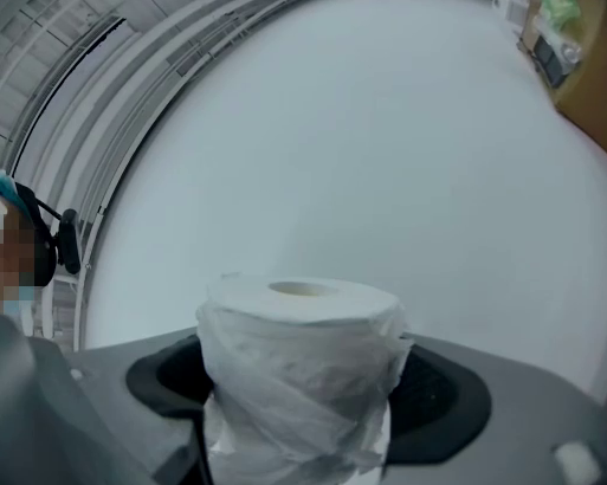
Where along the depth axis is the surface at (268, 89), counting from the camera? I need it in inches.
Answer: About 22.2 in from the camera.
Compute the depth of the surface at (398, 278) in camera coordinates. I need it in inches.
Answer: Roughly 10.7 in from the viewpoint.
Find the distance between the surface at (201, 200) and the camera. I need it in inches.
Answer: Roughly 19.6 in from the viewpoint.
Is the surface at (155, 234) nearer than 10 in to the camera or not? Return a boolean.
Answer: false
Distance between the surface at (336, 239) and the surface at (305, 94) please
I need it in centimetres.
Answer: roughly 50.0 cm
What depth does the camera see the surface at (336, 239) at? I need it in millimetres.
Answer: 323 mm from the camera.
